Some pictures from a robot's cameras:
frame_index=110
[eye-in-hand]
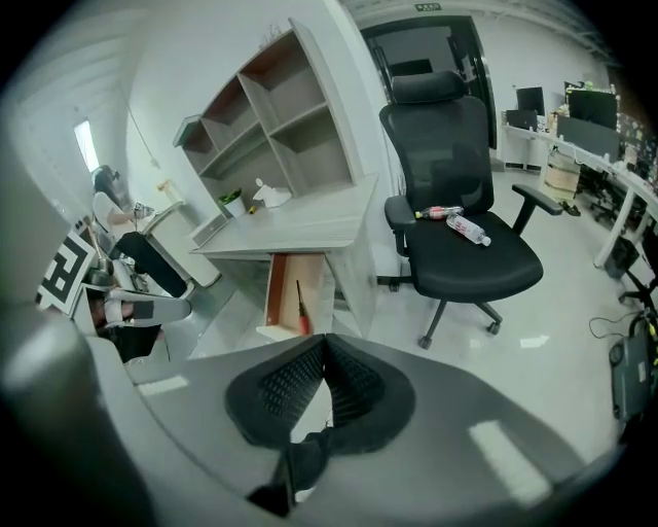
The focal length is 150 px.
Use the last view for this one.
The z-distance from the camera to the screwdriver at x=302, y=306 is 18.2 inches.
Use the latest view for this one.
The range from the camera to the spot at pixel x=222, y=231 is 29.4 inches.
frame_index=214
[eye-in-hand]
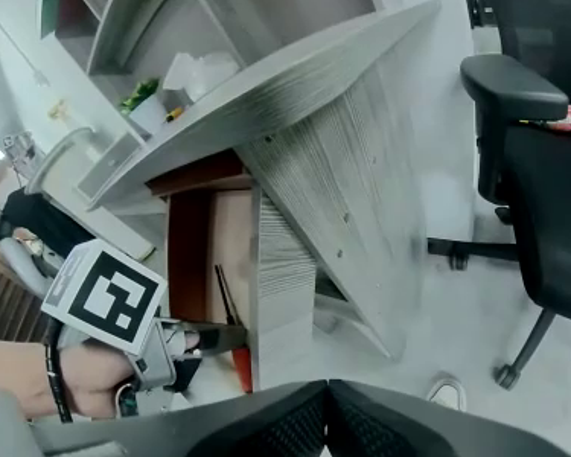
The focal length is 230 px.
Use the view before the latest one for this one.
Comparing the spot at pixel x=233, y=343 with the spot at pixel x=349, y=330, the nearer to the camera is the spot at pixel x=349, y=330.
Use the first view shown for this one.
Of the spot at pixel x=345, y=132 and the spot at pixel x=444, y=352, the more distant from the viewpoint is the spot at pixel x=444, y=352.
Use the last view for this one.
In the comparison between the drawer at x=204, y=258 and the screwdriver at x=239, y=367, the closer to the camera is the screwdriver.
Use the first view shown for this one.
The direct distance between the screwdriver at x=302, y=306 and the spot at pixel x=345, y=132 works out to 22.3 inches.
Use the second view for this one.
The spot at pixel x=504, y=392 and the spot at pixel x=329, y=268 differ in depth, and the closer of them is the spot at pixel x=329, y=268.
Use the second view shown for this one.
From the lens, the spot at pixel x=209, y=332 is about 9.0 inches away.
